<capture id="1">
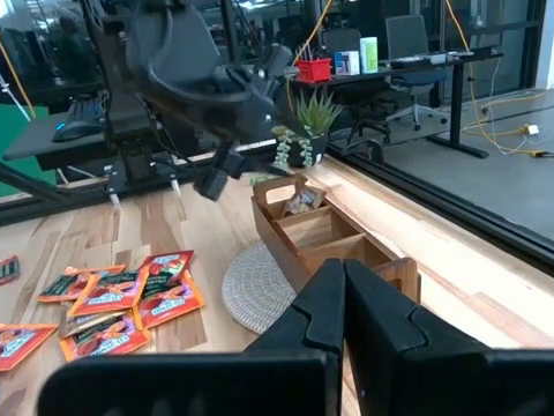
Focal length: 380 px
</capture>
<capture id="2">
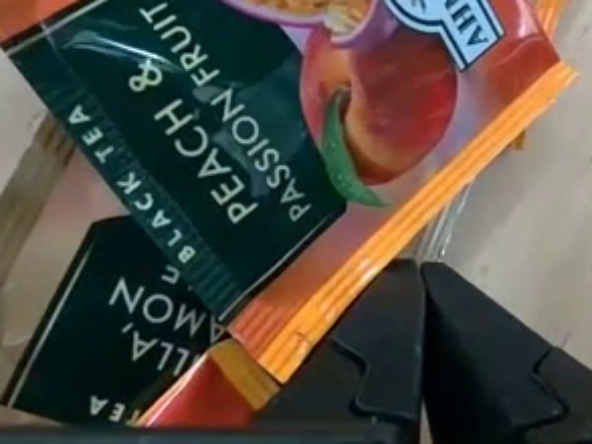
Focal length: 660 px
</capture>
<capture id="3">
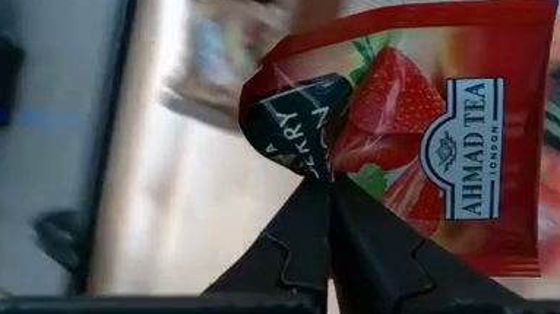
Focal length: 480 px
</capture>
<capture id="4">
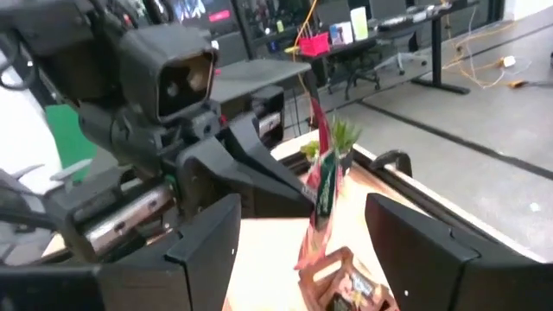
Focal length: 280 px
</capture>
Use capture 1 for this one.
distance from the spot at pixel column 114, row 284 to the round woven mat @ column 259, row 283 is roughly 16.6 cm
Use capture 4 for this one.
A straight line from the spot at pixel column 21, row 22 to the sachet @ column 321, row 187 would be 19.3 cm long.
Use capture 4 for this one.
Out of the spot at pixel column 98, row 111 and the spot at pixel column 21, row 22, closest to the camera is the spot at pixel column 21, row 22.
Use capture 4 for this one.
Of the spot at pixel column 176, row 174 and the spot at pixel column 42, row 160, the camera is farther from the spot at pixel column 42, row 160.
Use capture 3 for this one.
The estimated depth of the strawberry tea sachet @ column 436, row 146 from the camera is 10.4 cm.
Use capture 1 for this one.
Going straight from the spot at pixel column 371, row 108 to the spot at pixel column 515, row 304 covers 340.1 cm.
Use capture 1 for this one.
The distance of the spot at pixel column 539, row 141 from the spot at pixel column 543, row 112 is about 106.8 cm.
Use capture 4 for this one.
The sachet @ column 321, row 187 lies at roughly 11.3 cm from the camera.
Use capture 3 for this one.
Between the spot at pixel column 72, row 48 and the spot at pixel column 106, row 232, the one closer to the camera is the spot at pixel column 106, row 232.
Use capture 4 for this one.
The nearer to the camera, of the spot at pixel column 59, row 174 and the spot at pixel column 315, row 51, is the spot at pixel column 59, row 174.
